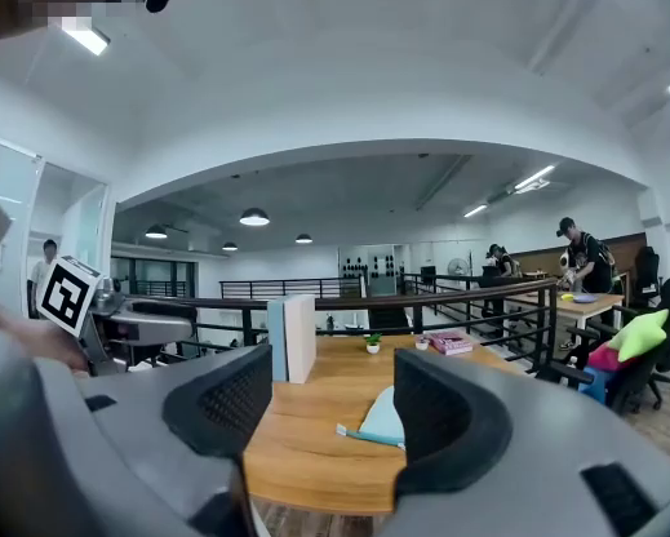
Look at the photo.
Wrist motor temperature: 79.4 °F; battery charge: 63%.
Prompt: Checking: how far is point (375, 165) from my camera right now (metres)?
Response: 3.41 m or so.

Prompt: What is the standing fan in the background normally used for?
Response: Circulating air to cool a room

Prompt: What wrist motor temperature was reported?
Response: 79.4 °F

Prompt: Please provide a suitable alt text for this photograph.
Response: A wide-angle view from a gripper shows a wooden table beside a railing in a bright indoor workspace, with people in the background.

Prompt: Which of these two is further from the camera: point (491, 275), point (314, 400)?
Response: That would be point (491, 275).

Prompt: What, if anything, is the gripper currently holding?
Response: The gripper is not holding anything, as its jaws are open and empty.

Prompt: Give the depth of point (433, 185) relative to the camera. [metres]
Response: Roughly 4.10 m from the viewpoint.

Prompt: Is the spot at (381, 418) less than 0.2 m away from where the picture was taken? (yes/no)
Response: no

